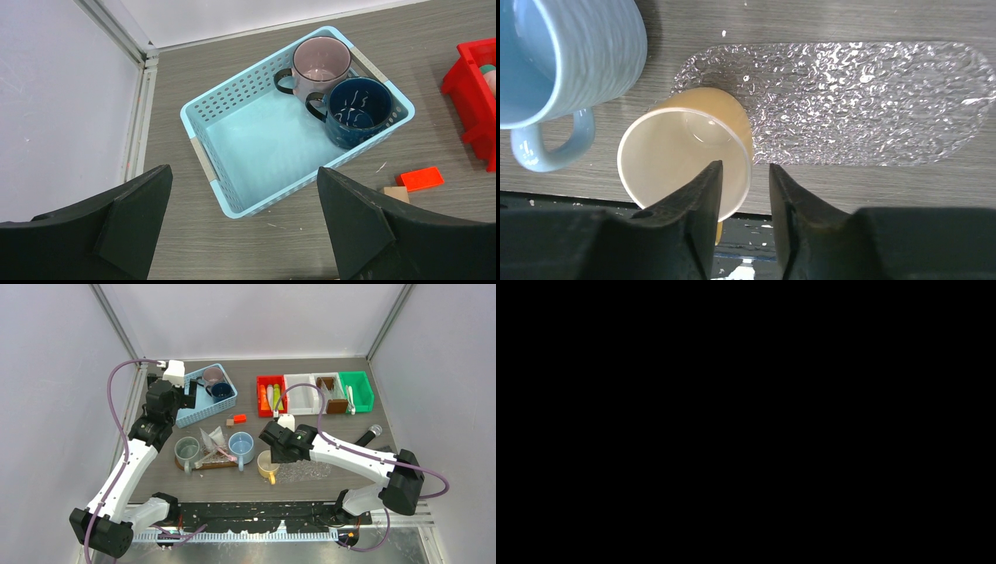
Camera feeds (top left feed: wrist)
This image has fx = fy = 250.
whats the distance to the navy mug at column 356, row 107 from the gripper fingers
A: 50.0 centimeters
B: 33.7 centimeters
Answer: B
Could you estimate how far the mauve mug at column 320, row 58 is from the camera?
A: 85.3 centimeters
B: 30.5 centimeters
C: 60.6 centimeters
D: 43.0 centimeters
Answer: D
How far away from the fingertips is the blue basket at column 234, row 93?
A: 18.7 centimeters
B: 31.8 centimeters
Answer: B
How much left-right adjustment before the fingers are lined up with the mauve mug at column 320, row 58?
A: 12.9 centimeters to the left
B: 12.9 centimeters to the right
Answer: B
